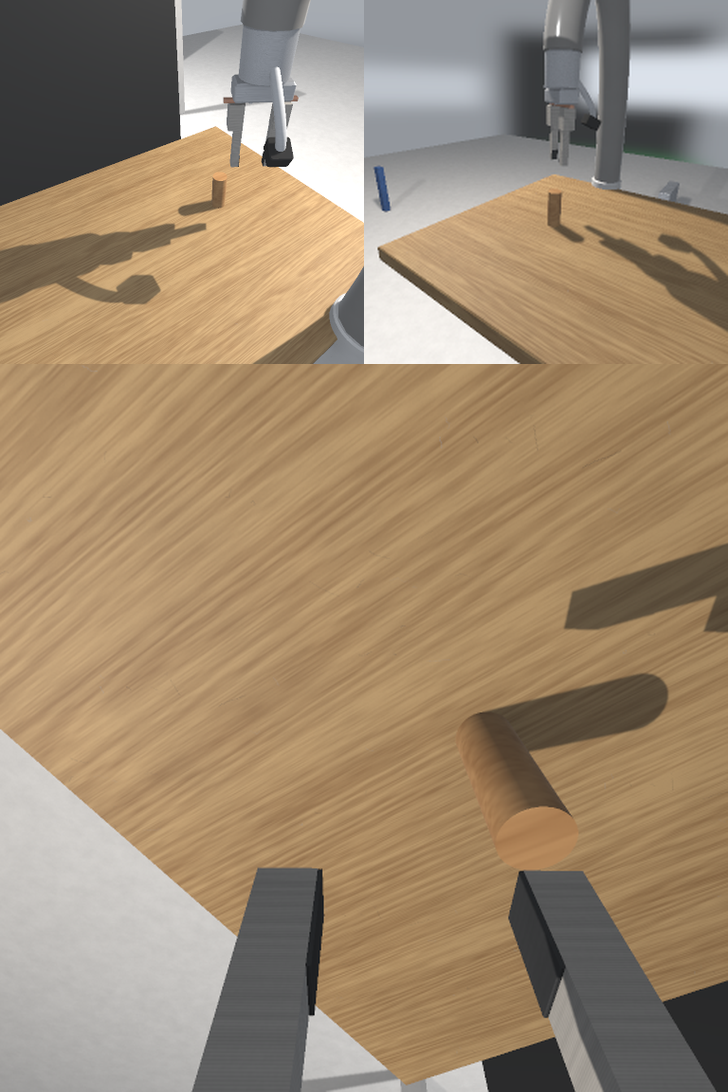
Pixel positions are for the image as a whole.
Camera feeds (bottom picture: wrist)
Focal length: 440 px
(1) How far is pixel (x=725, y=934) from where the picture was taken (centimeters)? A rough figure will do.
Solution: Approx. 29 centimeters
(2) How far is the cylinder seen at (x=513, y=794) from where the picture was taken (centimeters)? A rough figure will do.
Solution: Approx. 16 centimeters
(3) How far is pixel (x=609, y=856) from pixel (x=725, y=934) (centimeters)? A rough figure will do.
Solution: Approx. 12 centimeters
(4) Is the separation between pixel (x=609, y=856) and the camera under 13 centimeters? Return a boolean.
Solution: False
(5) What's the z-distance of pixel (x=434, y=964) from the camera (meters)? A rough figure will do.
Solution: Approx. 0.31 meters
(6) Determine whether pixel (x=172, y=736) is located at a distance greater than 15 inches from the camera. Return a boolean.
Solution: False
